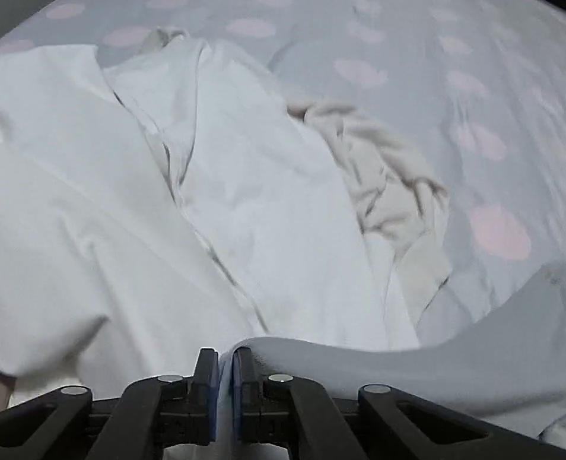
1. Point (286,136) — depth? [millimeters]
345 millimeters.
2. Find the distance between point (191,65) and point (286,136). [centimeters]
10.2 centimeters.
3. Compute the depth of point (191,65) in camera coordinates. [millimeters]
351 millimeters.
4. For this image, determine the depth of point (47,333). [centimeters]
16.9 centimeters.
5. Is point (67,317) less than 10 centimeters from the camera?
No.
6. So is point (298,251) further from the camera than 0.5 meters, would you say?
No.
